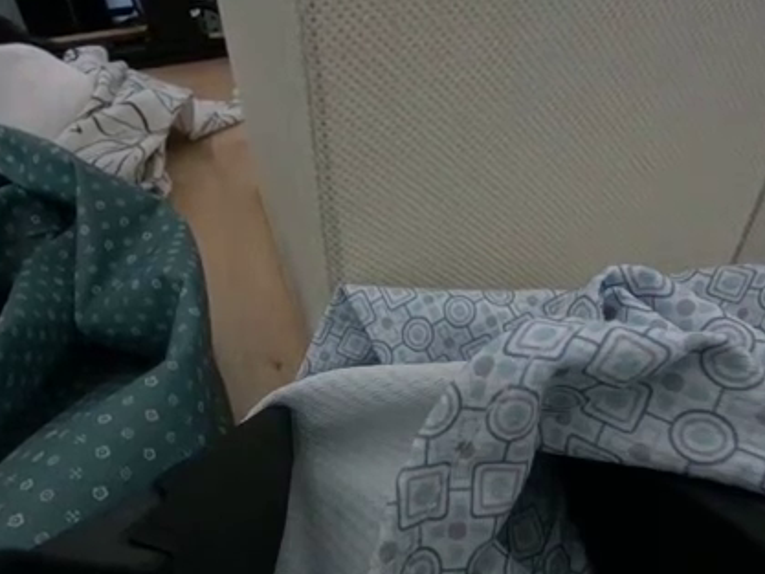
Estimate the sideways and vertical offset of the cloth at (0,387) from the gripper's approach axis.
left 12.6 centimeters; down 2.6 centimeters
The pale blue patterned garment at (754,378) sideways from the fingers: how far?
right 3.5 centimeters
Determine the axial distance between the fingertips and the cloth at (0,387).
~6.9 centimeters
